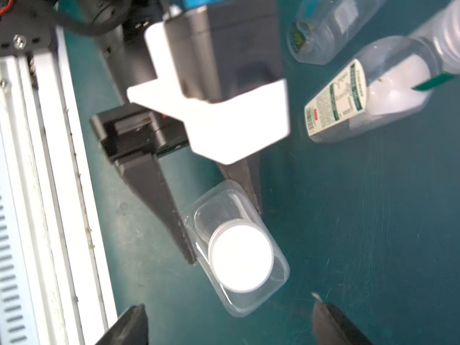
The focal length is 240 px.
Width across the cap at x=241, y=258, please.
A: 3.8 centimetres B: 8.0 centimetres
A: 3.8 centimetres
Along the viewing direction, how far away is the cap at x=241, y=258?
A: 7.9 centimetres B: 4.5 centimetres C: 14.1 centimetres
C: 14.1 centimetres
